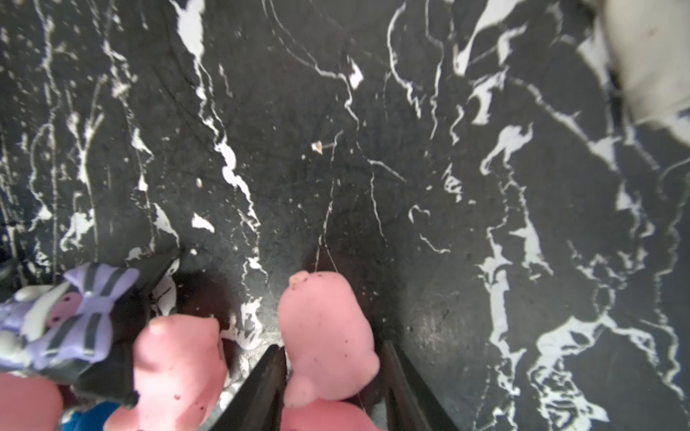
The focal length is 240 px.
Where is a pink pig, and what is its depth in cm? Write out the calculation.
Pixel: (322, 320)
Edges: (283, 340), (372, 334)
Size in the image = sqrt((372 - 283)^2 + (340 - 334)^2) = 89 px
True size: about 3.2 cm
Depth = focal length * true size / size in the image = 240 * 3.2 / 89 = 8.6 cm
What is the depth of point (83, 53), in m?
0.11
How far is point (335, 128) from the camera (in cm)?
10.0
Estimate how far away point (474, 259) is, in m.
0.10
